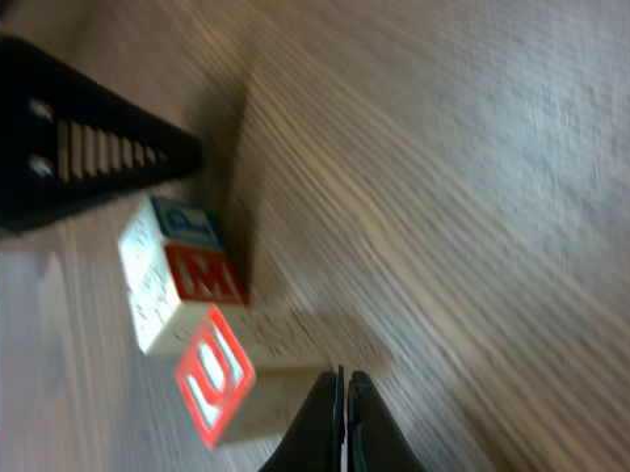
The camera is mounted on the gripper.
- Please tell me the depth of the spot at pixel <491, 411> as seen from the camera. Roughly is fine. Say it as you would aloud.
- ten centimetres
- Tell me by how much the spot at pixel <71, 311> is farther from the camera than the spot at pixel <578, 95>. Roughly is fine. Say it as you would aloud.
- twenty-two centimetres
- Tell me the distance between the camera and the spot at pixel <530, 357>. Roughly is fine. Say it as you would aloud.
- nine centimetres
- Give me the depth of the spot at pixel <379, 60>. Roughly is fine. Say it as you would aloud.
- fourteen centimetres
- Which is at a greater distance from the camera, the spot at pixel <624, 391> or the spot at pixel <294, 67>?
- the spot at pixel <294, 67>
